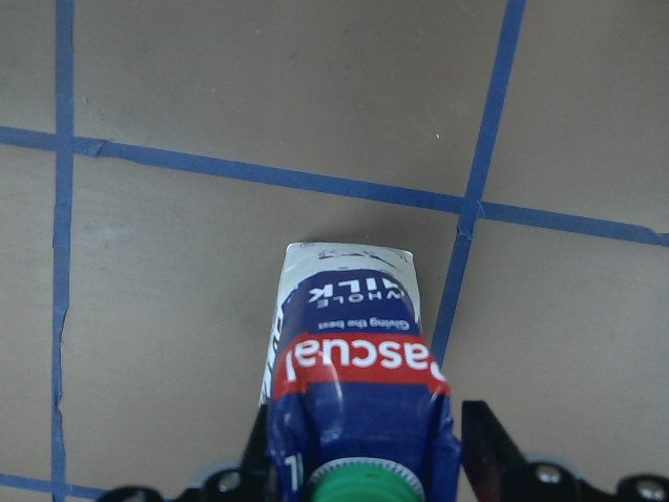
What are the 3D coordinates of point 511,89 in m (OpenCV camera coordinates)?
(0.096, -0.088, 0.265)

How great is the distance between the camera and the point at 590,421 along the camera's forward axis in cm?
31.5

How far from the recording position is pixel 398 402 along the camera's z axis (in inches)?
4.90

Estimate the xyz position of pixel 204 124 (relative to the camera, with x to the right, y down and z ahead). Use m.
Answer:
(-0.073, -0.071, 0.273)

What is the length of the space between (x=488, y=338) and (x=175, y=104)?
230mm

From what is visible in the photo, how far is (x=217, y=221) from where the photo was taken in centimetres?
28.7

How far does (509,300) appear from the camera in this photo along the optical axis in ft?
0.970

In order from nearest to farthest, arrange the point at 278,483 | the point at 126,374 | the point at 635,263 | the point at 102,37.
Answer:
the point at 278,483
the point at 102,37
the point at 635,263
the point at 126,374

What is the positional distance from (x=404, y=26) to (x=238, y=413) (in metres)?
0.253

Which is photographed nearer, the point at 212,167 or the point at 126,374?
the point at 212,167

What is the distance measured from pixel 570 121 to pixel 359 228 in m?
0.130

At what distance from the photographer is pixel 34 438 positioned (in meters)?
0.328

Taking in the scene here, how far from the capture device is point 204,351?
1.012 ft

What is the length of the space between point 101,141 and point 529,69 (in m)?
0.240

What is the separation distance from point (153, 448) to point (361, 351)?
25.6cm

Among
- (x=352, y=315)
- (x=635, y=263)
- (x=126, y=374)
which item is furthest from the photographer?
(x=126, y=374)

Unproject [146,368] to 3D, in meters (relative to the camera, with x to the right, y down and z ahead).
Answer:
(-0.120, 0.075, 0.312)

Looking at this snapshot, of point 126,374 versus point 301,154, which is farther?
point 126,374

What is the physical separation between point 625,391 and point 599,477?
6.5 cm

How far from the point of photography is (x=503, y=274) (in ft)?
0.956

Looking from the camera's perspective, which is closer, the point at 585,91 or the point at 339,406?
the point at 339,406

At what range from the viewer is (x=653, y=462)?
1.057 feet

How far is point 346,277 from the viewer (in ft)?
0.564
